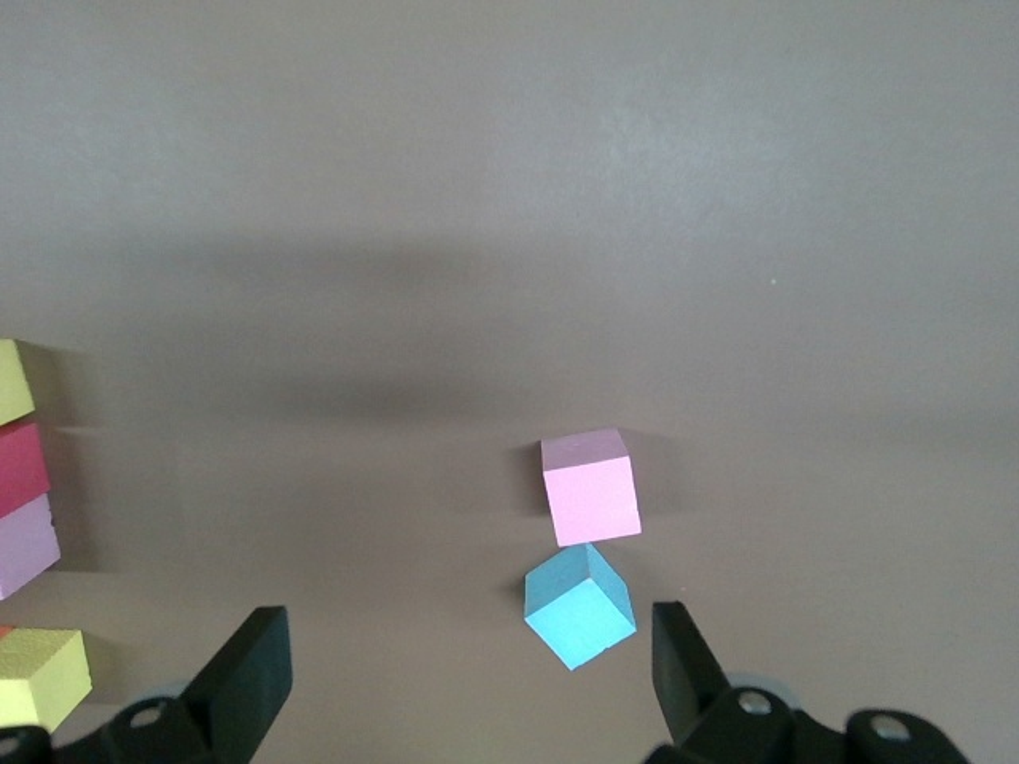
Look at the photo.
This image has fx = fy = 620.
How broad is the pink block at [589, 476]? Tell me briefly.
The physical width of the pink block at [589, 476] comes out to 5.9 centimeters.
At what distance from the camera does the light blue block at [578, 608] appear? Tell me briefly.
The light blue block at [578, 608] lies at roughly 45.4 centimeters from the camera.
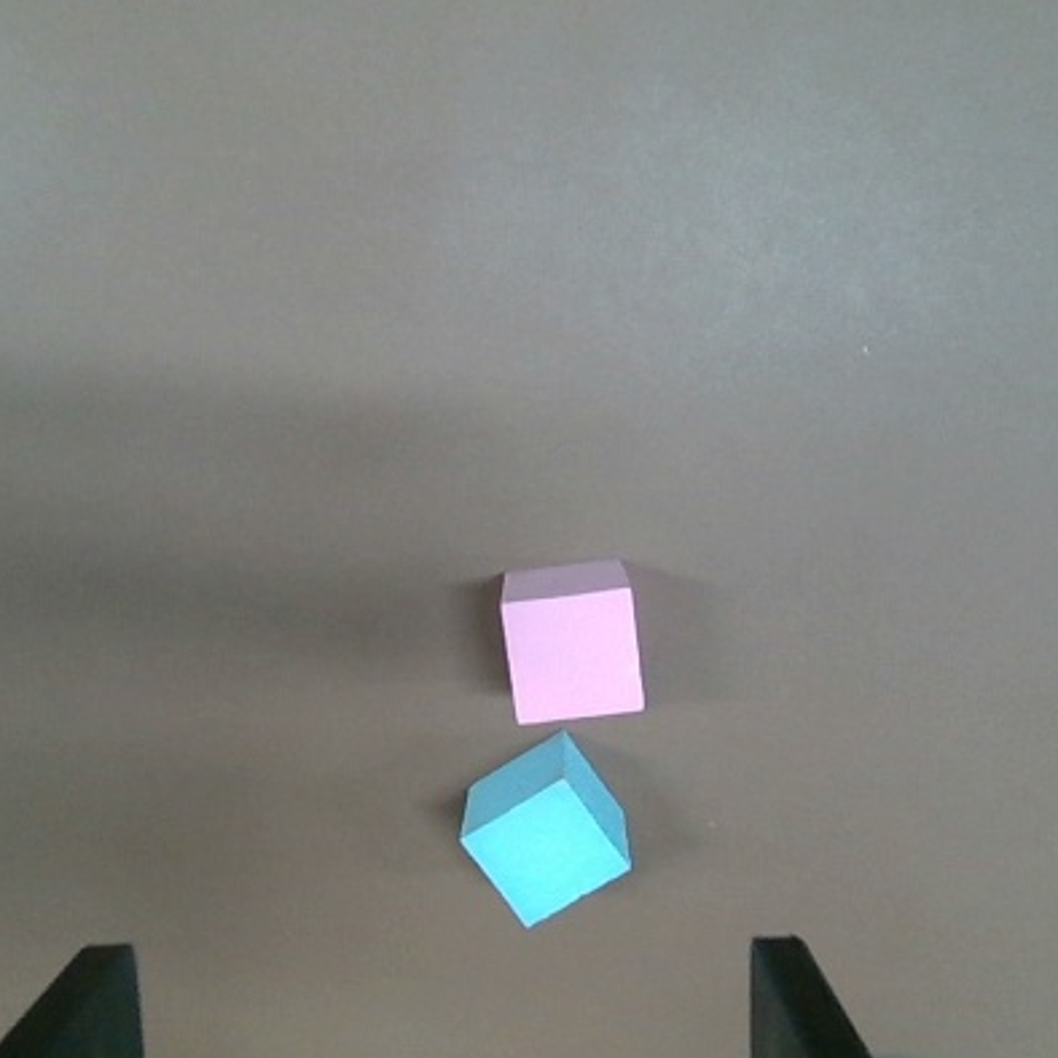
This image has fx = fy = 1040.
How broad is the light blue block at [543, 823]? Tell me briefly.
The physical width of the light blue block at [543, 823] comes out to 7.5 centimeters.
At what distance from the camera does the light blue block at [543, 823] appear? Tell me briefly.
The light blue block at [543, 823] lies at roughly 50.1 centimeters from the camera.
